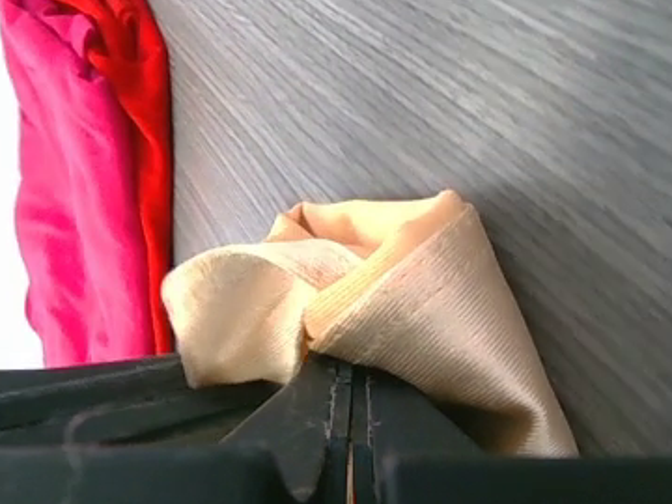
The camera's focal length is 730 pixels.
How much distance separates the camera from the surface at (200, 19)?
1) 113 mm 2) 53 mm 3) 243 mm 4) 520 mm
3
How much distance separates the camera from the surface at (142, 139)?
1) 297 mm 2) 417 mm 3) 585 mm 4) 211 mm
1
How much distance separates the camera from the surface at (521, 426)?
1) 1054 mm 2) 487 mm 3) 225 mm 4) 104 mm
4
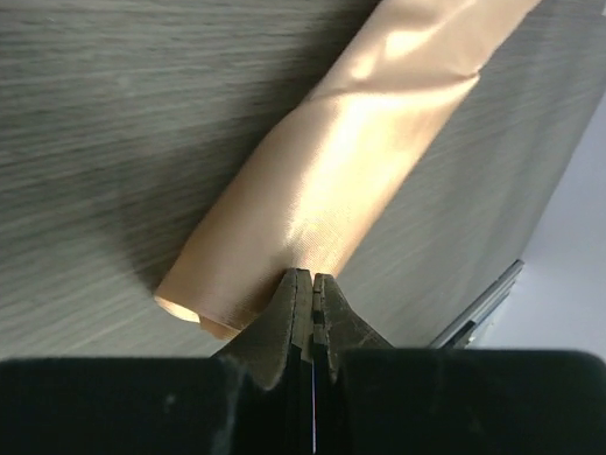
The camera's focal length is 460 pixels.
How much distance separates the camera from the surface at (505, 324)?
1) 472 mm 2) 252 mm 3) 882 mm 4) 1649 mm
3
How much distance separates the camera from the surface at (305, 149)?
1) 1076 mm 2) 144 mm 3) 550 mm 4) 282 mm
2
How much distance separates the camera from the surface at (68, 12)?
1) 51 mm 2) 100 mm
2
